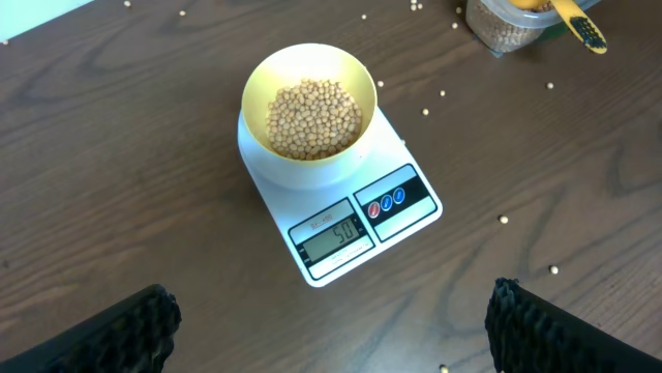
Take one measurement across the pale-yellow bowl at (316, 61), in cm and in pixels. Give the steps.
Physical size ~ 11.7 cm
Edges: (248, 80), (368, 125)
Apparent size = sqrt((368 - 248)**2 + (125 - 80)**2) = 128 px
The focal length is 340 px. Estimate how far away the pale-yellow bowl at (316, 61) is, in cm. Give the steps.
Distance from the camera = focal length * physical size / apparent size = 340 * 11.7 / 128 = 31.1 cm
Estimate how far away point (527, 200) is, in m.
0.346
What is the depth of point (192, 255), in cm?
34.0
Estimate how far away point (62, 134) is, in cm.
38.9
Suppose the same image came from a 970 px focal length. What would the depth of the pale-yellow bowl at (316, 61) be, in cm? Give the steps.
Distance from the camera = focal length * physical size / apparent size = 970 * 11.7 / 128 = 88.7 cm
